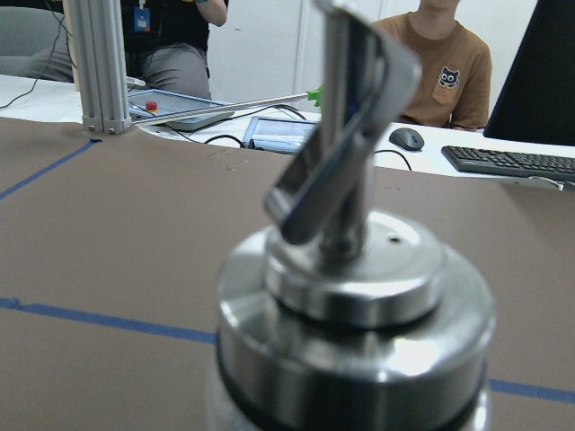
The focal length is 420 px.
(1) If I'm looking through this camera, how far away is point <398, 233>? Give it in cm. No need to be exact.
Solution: 17 cm
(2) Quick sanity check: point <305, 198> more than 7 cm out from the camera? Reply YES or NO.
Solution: YES
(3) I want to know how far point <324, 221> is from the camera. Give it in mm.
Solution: 138 mm
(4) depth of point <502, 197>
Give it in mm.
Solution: 578 mm
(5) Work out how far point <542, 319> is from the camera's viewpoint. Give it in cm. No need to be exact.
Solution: 35 cm
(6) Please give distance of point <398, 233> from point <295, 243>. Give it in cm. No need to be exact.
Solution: 5 cm
